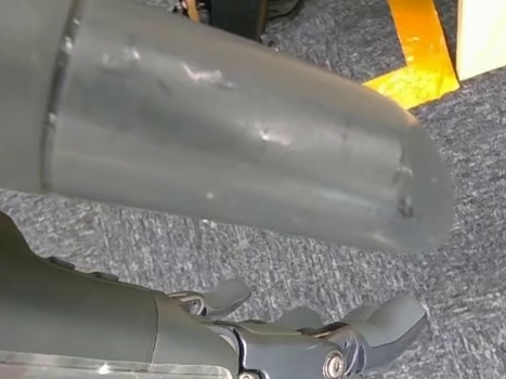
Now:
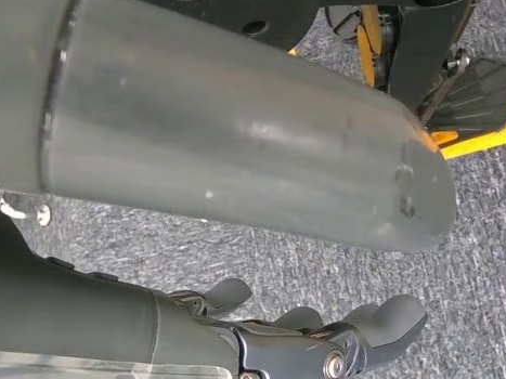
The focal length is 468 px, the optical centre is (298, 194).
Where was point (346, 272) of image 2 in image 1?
[198, 267]
